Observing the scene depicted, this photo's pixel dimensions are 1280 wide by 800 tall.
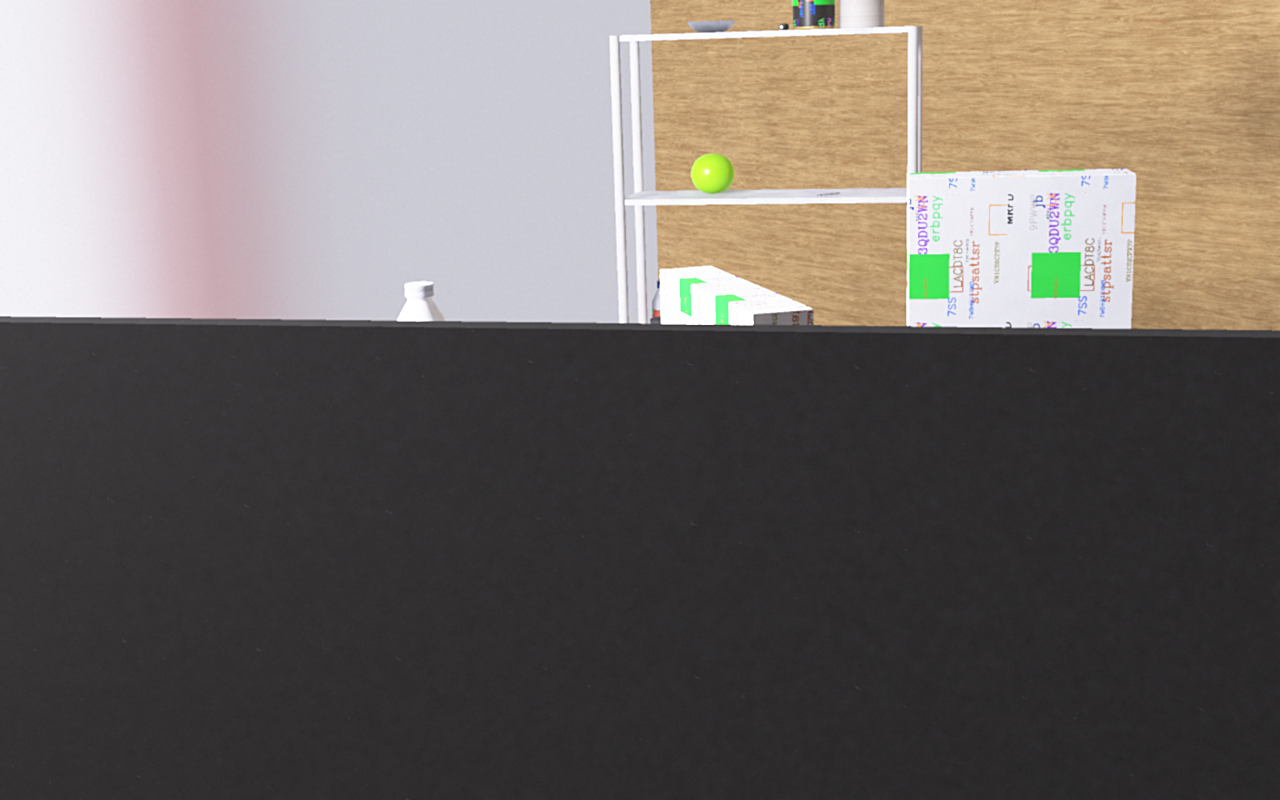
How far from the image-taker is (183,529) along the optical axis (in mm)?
967

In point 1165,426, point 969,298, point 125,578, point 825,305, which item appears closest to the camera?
point 1165,426

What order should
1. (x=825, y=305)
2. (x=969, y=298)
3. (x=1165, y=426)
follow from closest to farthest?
(x=1165, y=426), (x=969, y=298), (x=825, y=305)

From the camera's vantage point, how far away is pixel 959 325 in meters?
1.52

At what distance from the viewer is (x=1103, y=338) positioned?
2.681 feet

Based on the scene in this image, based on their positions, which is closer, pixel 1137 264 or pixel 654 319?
pixel 654 319

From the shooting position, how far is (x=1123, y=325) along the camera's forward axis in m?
1.50

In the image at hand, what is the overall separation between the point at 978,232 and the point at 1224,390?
704 millimetres

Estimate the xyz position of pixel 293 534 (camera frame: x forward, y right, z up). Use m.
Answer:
(0.950, -0.200, -0.078)

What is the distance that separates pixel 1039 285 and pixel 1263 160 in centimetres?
322.4

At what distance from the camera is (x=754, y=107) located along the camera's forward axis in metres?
6.23

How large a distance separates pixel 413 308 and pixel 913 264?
545 mm

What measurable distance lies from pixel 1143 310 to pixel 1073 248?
3496mm

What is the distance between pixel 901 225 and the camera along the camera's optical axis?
563.5 centimetres

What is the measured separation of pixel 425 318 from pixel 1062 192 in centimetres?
66.9

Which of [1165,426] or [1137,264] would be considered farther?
[1137,264]

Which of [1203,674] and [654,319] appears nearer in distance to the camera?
[1203,674]

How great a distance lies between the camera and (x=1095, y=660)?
2.801 feet

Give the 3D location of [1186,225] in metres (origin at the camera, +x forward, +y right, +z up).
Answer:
(4.640, 1.541, 0.492)

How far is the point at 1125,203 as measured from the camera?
1474 millimetres

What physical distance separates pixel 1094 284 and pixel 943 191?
0.528 feet

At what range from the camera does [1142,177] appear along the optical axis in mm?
4745

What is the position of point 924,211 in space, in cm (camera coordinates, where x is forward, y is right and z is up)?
(149.9, 25.9, 17.2)
